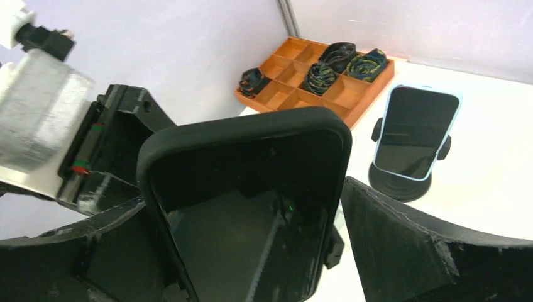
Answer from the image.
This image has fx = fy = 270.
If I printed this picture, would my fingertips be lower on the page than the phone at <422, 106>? yes
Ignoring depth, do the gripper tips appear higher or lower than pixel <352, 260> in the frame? higher
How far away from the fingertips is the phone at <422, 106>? approx. 10.0 inches
